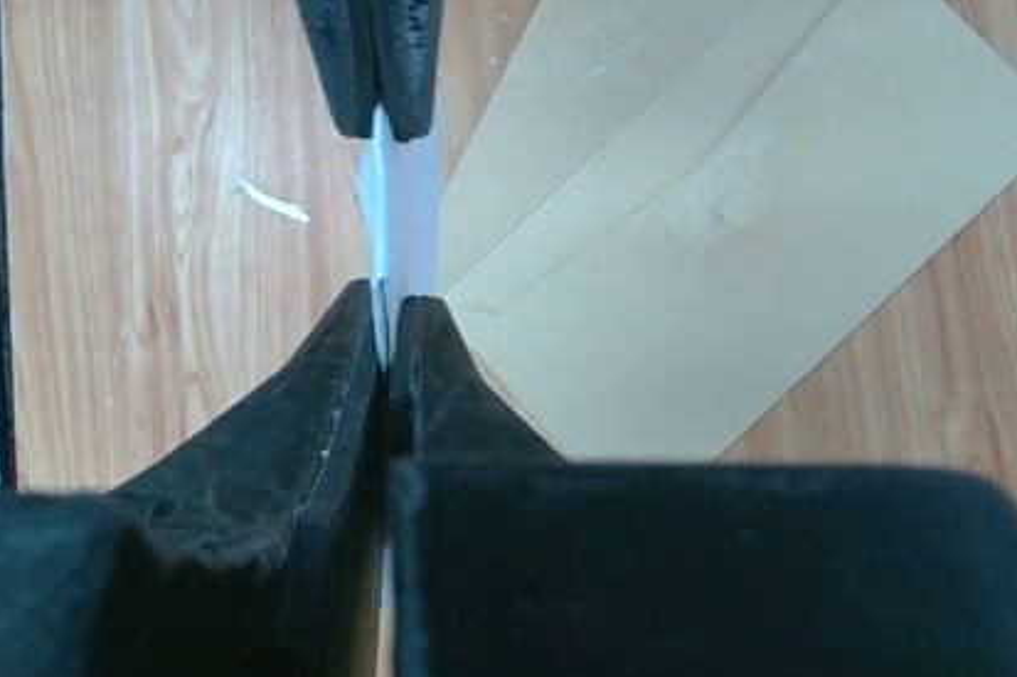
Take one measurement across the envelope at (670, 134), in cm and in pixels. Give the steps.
True size ≈ 16.8 cm
Endpoints: (543, 0), (852, 328)
Size in the image = sqrt((852 - 543)^2 + (328 - 0)^2) = 451 px
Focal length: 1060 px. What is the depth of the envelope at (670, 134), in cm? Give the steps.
Depth = focal length * true size / size in the image = 1060 * 16.8 / 451 = 39.5 cm
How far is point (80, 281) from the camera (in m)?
0.421
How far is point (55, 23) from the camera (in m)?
0.438
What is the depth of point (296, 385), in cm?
10.7
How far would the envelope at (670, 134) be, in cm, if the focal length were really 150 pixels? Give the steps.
Depth = focal length * true size / size in the image = 150 * 16.8 / 451 = 5.6 cm
